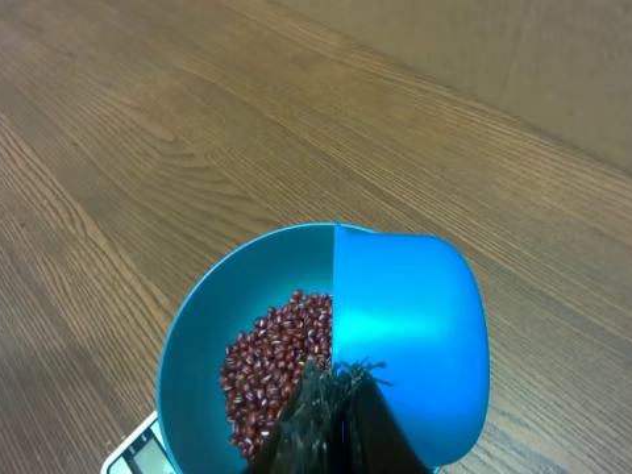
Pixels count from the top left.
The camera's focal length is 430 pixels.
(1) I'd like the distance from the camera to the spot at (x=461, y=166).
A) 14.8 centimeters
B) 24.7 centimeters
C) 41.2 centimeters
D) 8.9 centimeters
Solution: C) 41.2 centimeters
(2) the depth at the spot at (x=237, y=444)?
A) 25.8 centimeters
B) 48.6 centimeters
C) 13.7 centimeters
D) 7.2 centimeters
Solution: A) 25.8 centimeters
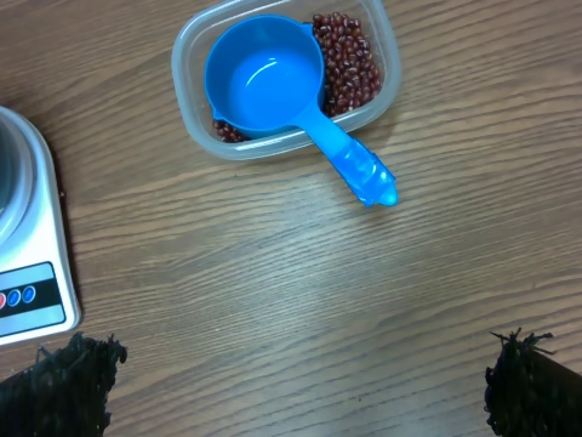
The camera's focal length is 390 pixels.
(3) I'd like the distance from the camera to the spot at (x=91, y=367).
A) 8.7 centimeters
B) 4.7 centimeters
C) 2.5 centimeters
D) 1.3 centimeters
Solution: A) 8.7 centimeters
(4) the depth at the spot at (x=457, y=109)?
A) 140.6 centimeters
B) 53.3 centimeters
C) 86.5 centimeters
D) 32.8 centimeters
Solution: D) 32.8 centimeters
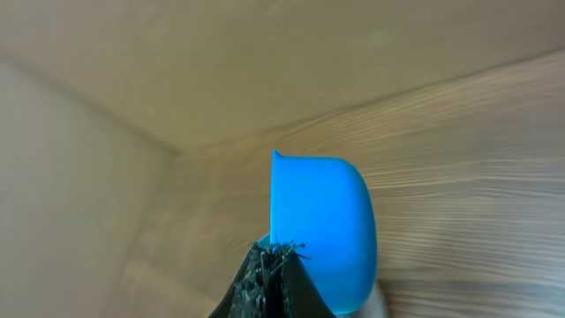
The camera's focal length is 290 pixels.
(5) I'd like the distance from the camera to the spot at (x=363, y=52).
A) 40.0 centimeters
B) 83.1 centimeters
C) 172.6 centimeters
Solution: A) 40.0 centimeters
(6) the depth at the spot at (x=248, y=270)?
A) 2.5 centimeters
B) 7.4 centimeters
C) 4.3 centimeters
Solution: B) 7.4 centimeters
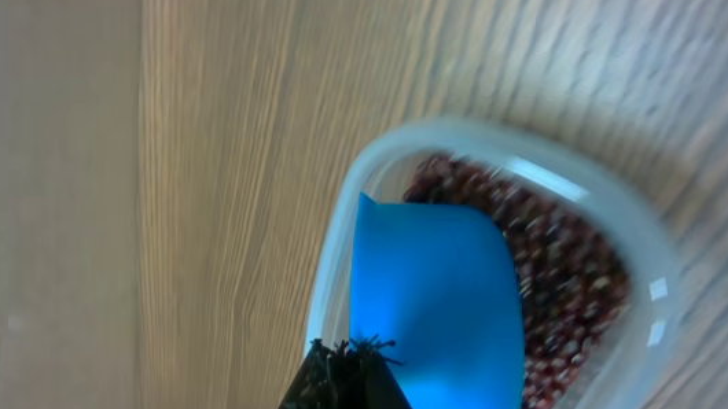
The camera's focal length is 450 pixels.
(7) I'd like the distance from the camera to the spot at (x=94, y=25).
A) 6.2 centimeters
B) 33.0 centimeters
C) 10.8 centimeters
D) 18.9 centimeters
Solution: B) 33.0 centimeters
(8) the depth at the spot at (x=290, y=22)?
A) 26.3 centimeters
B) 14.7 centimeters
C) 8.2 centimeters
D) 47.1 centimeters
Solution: A) 26.3 centimeters
